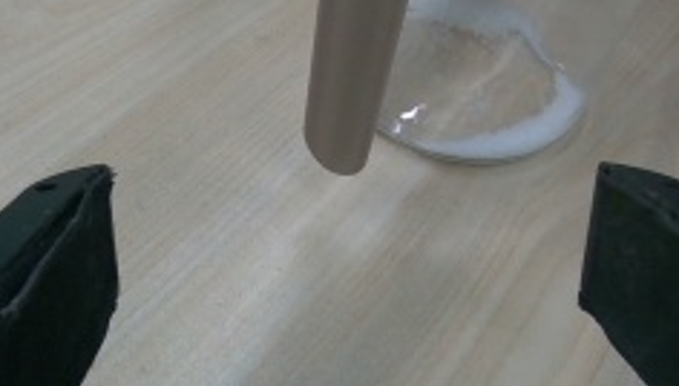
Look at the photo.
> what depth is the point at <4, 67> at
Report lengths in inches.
7.5 inches
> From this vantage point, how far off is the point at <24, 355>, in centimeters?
6.9 centimeters
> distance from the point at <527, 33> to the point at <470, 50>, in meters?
0.024 meters
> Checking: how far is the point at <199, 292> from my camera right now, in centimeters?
15.4 centimeters
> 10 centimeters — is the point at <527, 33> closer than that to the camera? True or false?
false
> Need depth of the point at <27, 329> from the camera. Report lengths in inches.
2.7 inches
